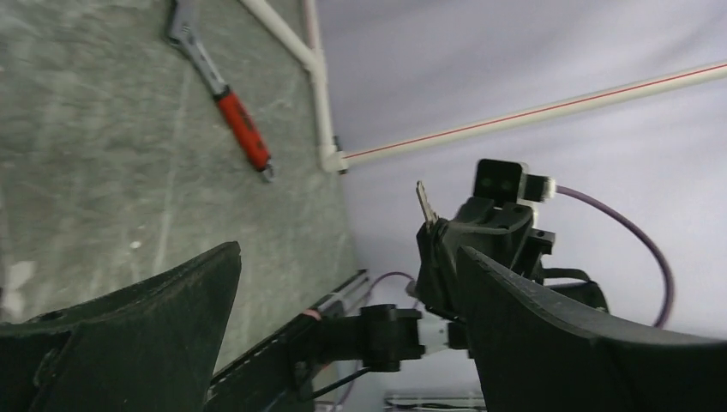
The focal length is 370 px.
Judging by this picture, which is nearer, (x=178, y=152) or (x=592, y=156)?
(x=178, y=152)

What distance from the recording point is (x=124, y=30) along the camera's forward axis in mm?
316

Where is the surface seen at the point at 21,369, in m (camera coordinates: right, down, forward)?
(-0.050, 0.024, 0.054)

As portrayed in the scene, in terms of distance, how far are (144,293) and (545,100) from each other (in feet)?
2.562

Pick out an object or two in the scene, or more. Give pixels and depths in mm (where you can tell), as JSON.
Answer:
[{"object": "key", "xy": [423, 201]}, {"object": "red-handled wrench", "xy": [228, 103], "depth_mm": 421}]

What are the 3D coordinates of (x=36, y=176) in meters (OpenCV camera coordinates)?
(-0.208, -0.020, 0.233)

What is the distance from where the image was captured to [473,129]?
596mm

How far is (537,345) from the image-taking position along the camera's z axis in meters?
0.080

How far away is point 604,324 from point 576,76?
2.533 feet

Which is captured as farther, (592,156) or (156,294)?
(592,156)

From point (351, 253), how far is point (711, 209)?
0.693 meters

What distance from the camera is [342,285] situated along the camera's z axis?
69.3cm

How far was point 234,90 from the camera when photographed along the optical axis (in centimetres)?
46.0

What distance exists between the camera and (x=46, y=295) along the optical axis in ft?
0.747

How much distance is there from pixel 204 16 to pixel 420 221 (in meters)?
0.543

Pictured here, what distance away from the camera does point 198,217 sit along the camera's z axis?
36.4 centimetres

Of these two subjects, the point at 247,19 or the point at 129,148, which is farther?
the point at 247,19

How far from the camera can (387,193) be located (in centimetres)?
81.0
